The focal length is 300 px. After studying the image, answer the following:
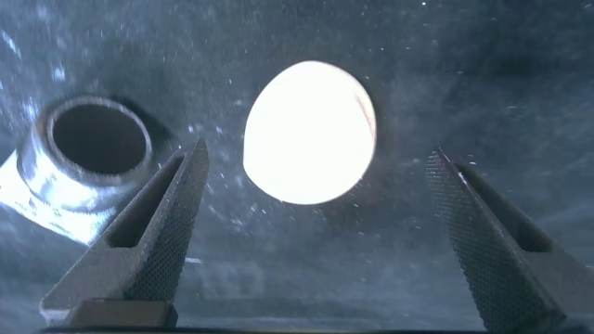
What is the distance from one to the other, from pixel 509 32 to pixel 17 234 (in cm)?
32.0

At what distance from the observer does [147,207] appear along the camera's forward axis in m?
0.092

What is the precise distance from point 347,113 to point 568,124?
0.113 meters

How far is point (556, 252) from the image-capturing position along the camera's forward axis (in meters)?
0.076

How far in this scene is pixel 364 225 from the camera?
19.1cm

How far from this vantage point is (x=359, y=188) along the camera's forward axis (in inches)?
6.81

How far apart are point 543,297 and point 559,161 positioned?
123 mm

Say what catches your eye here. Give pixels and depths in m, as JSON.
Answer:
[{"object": "bun", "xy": [309, 130], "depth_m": 0.115}]

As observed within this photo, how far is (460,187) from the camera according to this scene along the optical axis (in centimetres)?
9.9

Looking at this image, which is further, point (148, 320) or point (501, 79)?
point (501, 79)

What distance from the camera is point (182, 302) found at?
0.256 m

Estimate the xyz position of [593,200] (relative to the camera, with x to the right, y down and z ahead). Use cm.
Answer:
(16.7, 1.7, 16.7)

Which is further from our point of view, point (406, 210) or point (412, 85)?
point (406, 210)

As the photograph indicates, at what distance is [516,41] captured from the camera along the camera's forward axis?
11.9 cm

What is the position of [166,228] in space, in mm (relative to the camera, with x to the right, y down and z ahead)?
(-37, 17, 86)

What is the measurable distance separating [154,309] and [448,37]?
136mm

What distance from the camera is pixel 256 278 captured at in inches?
9.15

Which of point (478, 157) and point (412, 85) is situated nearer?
point (412, 85)
